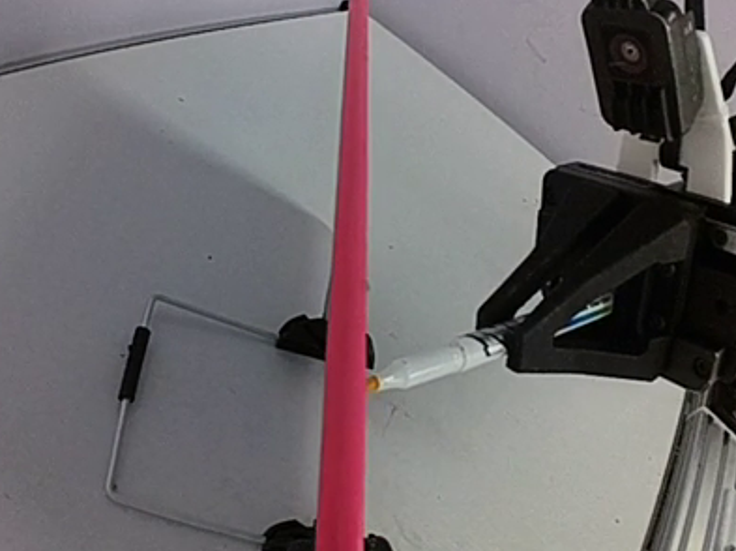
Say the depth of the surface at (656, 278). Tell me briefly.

About 21.2 centimeters from the camera.

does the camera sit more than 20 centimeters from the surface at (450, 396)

Yes

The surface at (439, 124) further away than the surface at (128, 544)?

Yes

